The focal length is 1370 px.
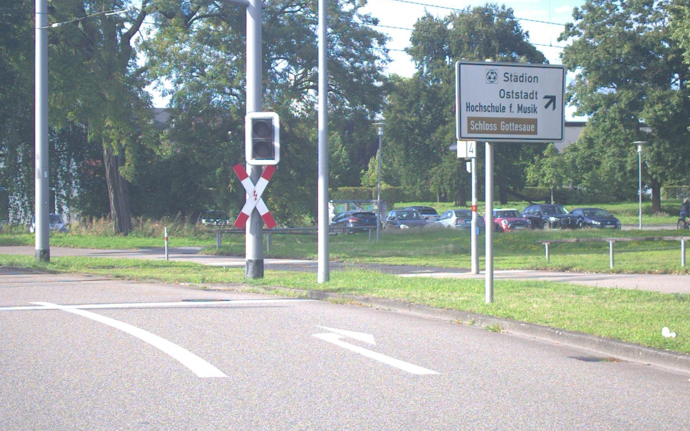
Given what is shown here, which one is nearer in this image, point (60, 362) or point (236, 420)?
point (236, 420)

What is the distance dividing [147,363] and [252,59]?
124 feet

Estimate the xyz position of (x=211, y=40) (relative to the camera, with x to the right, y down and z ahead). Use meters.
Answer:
(-5.17, -6.76, 52.98)

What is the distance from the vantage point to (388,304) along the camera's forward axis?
20021 millimetres

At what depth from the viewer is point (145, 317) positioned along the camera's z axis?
1803 centimetres

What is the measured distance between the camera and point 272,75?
50098 millimetres

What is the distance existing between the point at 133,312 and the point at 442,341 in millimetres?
5452

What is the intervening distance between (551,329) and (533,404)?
17.8 feet

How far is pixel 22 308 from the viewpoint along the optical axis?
19199mm

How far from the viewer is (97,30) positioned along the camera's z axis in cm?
4737

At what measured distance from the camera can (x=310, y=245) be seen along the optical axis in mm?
41870

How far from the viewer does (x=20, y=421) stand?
928 cm

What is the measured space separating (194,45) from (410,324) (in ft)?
128

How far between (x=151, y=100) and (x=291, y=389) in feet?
112

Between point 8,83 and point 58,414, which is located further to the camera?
point 8,83

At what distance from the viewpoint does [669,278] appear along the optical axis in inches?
1011

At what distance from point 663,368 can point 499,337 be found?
3.04 metres

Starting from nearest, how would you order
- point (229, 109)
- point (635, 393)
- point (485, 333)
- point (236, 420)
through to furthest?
point (236, 420) < point (635, 393) < point (485, 333) < point (229, 109)

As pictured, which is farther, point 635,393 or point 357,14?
point 357,14

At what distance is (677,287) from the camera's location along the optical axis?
2333 centimetres

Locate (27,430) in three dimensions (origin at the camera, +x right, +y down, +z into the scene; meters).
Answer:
(-2.08, 1.40, 8.91)

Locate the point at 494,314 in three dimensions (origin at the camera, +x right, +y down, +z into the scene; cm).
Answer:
(190, 125, 1741)

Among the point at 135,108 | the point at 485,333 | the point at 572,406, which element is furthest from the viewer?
the point at 135,108
